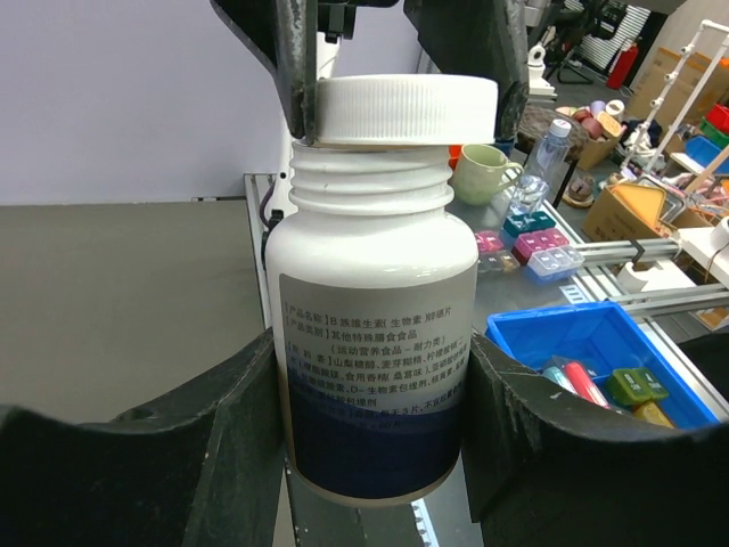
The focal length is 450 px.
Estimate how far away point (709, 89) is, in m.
2.55
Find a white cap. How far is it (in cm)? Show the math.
Location: (383, 108)
Opposite edges: (317, 109), (496, 109)
Size in pixels = 496 - 317 = 179 px
Physical size ≈ 3.4 cm
Depth = focal length × physical size / size in pixels = 450 × 3.4 / 179 = 8.5 cm
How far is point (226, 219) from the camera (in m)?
0.72
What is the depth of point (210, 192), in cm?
80.1
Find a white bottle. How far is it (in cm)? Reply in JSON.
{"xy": [370, 267], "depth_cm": 8.7}
